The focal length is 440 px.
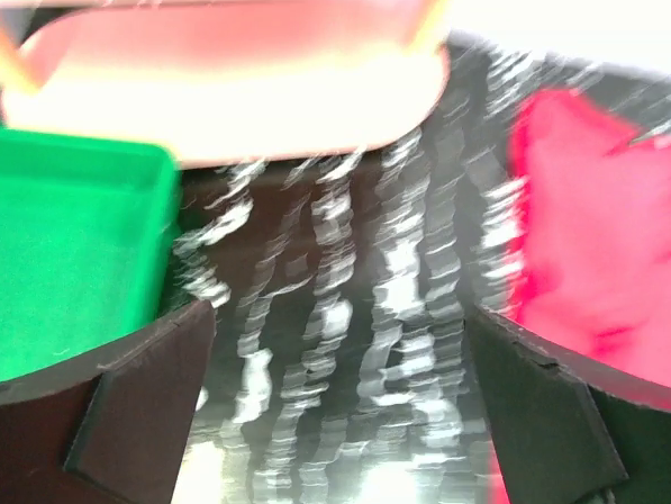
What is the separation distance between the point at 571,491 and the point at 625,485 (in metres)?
0.02

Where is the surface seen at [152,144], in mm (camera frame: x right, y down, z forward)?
(-139, -82, 336)

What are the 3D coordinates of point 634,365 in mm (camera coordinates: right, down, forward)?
(249, 94, 354)

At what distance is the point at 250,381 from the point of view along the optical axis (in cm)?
33.9

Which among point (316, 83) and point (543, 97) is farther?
point (543, 97)

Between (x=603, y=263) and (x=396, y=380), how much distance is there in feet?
0.71

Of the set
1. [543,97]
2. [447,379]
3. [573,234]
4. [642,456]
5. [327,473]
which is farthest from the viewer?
[543,97]

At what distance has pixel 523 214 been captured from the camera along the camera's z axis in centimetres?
40.7

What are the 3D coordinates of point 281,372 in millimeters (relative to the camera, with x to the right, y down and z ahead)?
(-42, 95, 343)

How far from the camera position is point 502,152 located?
43.9cm

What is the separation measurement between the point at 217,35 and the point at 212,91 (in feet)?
0.20

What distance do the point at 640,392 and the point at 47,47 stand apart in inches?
19.35

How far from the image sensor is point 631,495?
65 mm

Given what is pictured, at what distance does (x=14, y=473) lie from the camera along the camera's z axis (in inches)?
2.47

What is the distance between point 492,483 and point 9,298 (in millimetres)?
397

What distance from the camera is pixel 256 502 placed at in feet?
1.01

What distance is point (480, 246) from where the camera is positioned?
398 mm

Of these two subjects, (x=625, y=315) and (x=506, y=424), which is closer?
(x=506, y=424)

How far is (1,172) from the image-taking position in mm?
370

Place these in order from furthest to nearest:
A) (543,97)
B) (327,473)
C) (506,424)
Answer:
(543,97) → (327,473) → (506,424)

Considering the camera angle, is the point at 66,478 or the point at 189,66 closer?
the point at 66,478

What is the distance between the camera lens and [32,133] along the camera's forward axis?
0.33 metres

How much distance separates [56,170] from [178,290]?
14.1cm
